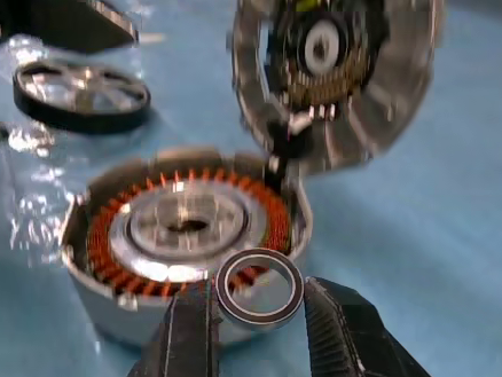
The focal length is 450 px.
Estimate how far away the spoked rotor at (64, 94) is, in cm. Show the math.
Real size ~ 8.2 cm
Edges: (12, 87), (149, 107)
Size in pixels = sqrt((149 - 12)**2 + (107 - 87)**2) = 138 px
Depth = focal length * real size / size in pixels = 450 * 8.2 / 138 = 26.7 cm
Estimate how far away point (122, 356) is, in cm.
17.5
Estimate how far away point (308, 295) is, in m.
0.097
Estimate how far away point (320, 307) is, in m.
0.088
